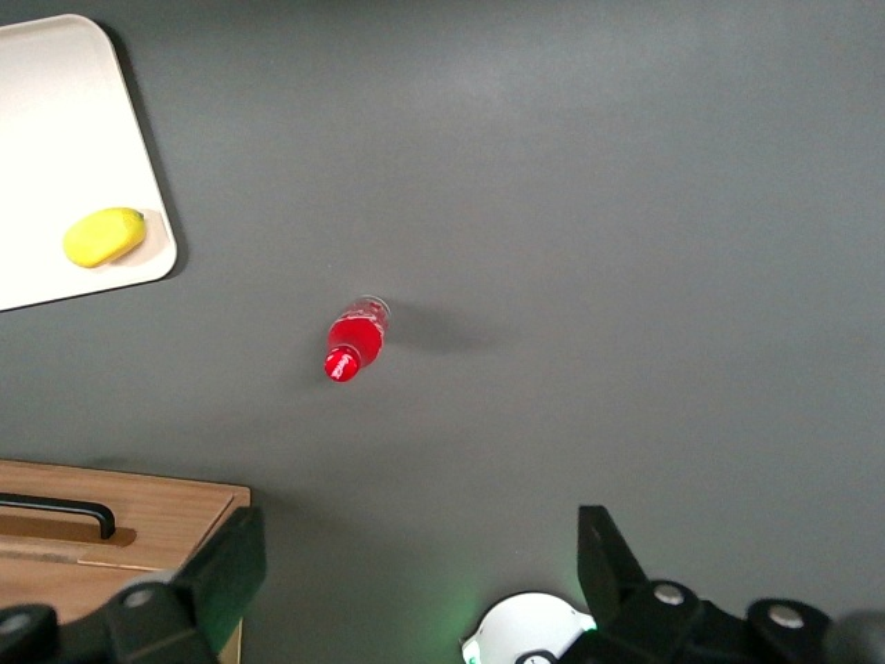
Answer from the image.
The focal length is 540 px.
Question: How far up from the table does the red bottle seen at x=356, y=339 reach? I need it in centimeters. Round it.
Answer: 18

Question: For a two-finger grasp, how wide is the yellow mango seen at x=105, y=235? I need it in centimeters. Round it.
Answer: 5

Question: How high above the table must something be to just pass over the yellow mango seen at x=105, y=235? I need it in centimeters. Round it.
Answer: 5

